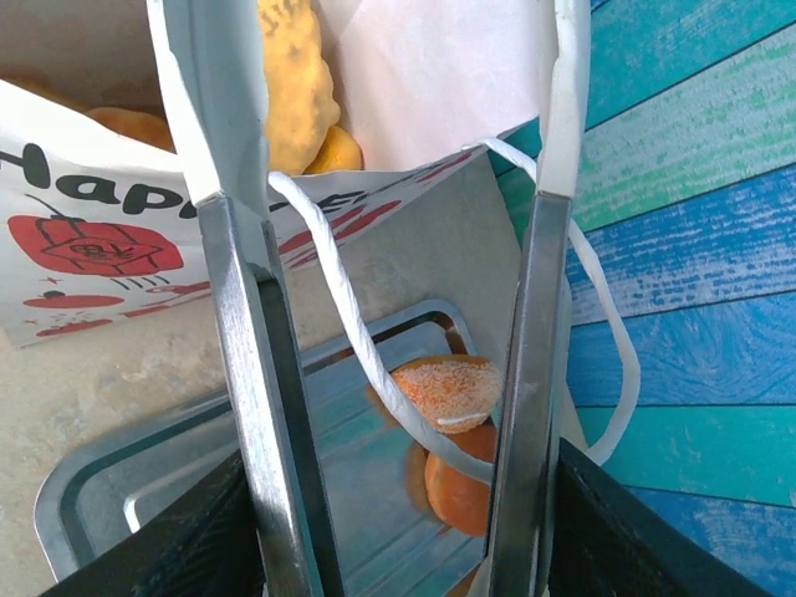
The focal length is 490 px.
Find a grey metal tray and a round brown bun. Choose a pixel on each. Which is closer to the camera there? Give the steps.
Grey metal tray: at (112, 485), depth ≈ 30.3 cm
Round brown bun: at (454, 388), depth ≈ 39.4 cm
Compare the depths: 30.3 < 39.4
Closer to the camera: grey metal tray
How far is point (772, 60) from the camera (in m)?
0.353
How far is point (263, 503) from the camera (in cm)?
7.4
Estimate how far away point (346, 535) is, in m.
0.379
